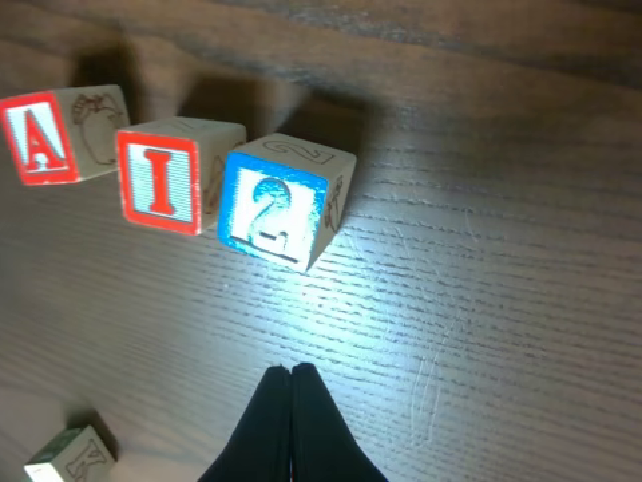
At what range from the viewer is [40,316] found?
22.5 centimetres

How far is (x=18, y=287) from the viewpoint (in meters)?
0.222

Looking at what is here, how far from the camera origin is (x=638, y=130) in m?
0.114

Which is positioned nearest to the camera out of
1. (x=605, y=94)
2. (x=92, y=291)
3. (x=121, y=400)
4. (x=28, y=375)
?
(x=605, y=94)

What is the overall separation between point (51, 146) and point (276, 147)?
7.8 cm

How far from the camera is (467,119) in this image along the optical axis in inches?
4.90

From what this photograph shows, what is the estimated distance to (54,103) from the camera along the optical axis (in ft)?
0.425

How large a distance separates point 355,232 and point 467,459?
0.098 meters

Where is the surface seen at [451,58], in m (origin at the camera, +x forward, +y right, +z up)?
(0.120, 0.035, 0.050)

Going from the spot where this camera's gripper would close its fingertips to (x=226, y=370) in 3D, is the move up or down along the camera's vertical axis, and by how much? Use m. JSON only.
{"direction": "down", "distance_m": 0.023}

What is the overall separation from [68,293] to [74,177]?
0.316 feet

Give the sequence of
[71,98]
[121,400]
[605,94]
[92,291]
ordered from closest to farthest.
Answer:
[605,94], [71,98], [92,291], [121,400]

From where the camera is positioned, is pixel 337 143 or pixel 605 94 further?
pixel 337 143

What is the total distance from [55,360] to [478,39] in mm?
257

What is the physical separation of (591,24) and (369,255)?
0.085 m

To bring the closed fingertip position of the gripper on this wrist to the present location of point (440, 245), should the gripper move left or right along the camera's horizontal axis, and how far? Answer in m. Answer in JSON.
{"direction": "right", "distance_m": 0.046}

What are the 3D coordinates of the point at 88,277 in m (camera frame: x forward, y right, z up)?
(0.200, -0.112, -0.018)

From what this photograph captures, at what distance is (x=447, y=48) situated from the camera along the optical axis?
120 millimetres

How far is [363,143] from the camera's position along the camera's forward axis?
13.6 centimetres

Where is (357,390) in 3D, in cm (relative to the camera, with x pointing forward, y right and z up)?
(17.2, 1.4, -5.9)

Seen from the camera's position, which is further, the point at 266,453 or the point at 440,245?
the point at 440,245

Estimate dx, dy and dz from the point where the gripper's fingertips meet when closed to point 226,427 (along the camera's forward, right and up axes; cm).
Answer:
(11.2, -3.7, -5.6)

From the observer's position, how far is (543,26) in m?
0.112

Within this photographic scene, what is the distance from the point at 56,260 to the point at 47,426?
135 mm

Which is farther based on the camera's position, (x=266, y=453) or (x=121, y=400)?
(x=121, y=400)

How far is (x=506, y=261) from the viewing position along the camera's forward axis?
0.445 ft

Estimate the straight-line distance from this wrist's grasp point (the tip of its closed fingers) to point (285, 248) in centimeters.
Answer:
4.2
